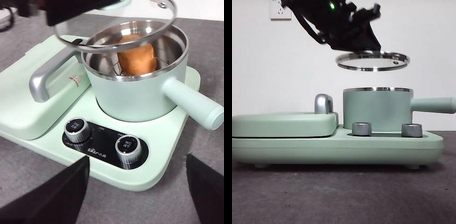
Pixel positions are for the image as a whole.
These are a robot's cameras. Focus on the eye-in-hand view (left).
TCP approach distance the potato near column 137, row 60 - 20 cm
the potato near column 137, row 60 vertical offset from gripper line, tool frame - up: 3 cm
